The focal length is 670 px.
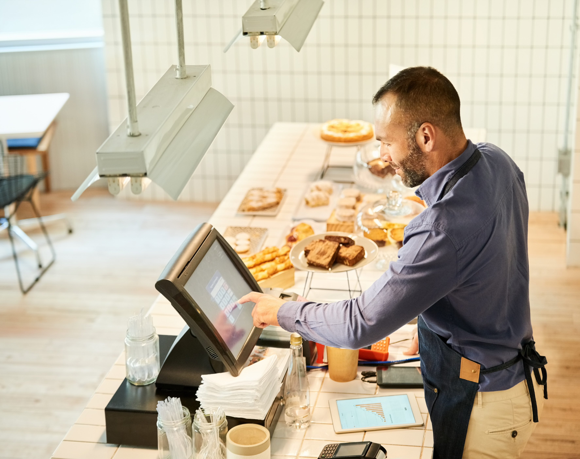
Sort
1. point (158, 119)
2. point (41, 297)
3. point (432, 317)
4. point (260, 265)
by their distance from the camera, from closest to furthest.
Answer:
point (158, 119) < point (432, 317) < point (260, 265) < point (41, 297)

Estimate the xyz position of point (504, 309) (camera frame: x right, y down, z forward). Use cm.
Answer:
(54, 20, 170)

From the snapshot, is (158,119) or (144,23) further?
(144,23)

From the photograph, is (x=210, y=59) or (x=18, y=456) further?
(x=210, y=59)

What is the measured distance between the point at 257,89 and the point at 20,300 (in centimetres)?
253

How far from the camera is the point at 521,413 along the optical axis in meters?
1.79

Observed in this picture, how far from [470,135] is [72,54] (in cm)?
352

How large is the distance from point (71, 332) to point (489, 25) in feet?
12.1

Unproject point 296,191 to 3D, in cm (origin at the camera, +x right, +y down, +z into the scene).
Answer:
(3, -22, 385)

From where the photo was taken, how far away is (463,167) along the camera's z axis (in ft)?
5.46

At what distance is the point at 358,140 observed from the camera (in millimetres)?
3928

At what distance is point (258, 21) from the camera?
210cm

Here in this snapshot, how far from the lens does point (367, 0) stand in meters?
5.22

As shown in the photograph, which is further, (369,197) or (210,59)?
(210,59)

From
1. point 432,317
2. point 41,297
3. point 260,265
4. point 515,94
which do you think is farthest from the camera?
point 515,94

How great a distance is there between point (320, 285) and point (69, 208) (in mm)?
3611

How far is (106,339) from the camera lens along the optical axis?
393cm

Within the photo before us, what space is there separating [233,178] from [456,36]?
2187 mm

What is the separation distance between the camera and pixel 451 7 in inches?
201

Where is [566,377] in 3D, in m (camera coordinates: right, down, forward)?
(1.39, 0.74, 3.39)

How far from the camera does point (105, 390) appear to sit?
7.06ft

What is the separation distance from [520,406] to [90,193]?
4946 mm

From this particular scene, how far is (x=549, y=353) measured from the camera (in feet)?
11.8
